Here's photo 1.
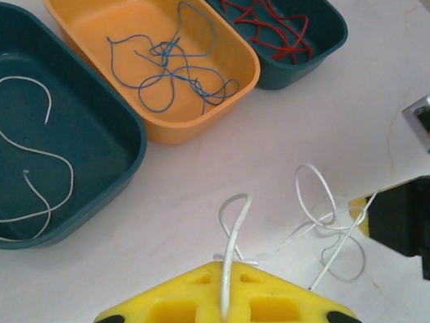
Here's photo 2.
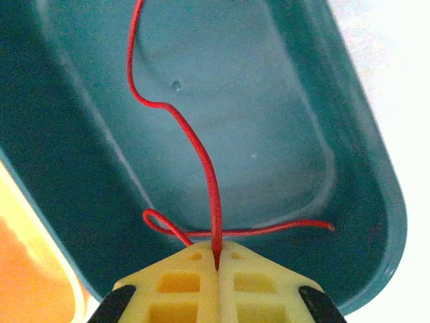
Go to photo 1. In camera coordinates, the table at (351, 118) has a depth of 45.7 cm.
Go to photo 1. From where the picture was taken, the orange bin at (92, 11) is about 41.9 cm away.
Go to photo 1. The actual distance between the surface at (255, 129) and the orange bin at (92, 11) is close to 26.2 cm.
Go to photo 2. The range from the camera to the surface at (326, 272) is 11.9 cm.
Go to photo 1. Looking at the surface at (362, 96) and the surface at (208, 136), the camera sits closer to the surface at (208, 136).
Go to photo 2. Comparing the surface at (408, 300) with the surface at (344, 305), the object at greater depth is the surface at (408, 300).
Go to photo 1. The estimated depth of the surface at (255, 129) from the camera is 41.2 cm.
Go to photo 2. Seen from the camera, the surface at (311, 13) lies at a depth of 7.5 cm.
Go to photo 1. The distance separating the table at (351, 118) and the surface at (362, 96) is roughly 5.2 cm.
